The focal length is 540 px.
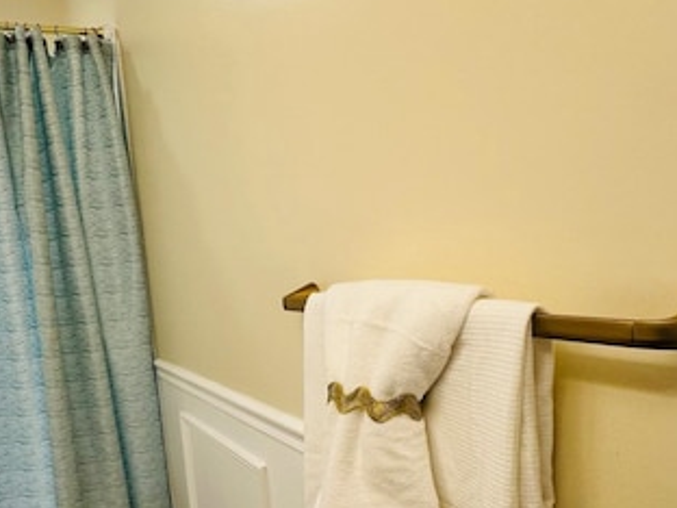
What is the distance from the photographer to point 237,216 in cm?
117

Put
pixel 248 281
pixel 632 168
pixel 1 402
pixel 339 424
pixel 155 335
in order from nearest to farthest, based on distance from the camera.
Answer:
pixel 632 168
pixel 339 424
pixel 248 281
pixel 1 402
pixel 155 335

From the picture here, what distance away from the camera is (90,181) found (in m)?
1.56

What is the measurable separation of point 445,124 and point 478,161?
68 mm

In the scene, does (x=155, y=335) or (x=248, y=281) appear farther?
(x=155, y=335)

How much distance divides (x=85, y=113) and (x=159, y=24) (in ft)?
1.17

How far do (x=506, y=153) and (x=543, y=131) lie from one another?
0.04 m

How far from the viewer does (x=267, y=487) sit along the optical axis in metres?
1.10

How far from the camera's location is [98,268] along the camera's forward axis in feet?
5.10

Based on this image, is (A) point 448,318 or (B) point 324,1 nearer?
(A) point 448,318

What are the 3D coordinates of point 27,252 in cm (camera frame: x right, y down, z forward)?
(-92, 0, 146)

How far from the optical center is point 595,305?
0.58 meters

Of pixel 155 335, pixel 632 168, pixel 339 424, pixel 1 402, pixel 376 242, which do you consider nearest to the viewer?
pixel 632 168

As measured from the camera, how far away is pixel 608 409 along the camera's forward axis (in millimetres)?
565

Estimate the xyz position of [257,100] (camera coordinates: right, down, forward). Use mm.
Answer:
(-168, -277, 1072)

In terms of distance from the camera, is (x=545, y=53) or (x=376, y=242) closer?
(x=545, y=53)

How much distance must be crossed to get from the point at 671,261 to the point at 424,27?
391 mm

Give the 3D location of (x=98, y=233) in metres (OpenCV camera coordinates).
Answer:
(-0.74, -0.06, 1.56)

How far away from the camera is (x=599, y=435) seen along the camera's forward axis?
22.4 inches

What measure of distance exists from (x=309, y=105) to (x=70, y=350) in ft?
3.58

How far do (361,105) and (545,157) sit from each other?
304mm

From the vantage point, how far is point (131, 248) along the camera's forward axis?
1.60m

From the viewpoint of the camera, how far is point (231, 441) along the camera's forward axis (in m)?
1.22
